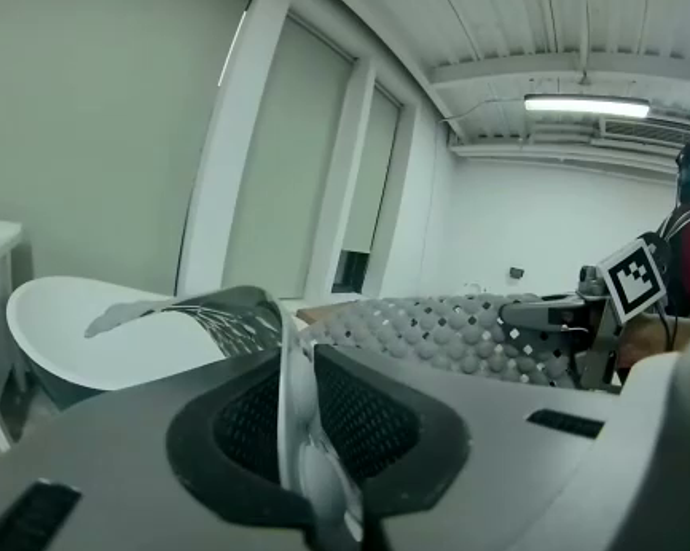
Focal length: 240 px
Q: Guess how far the surface at 357,66 is from the lens. Report lengths in meters.
A: 1.56
Q: bumpy mat visible? (yes/no)
A: yes
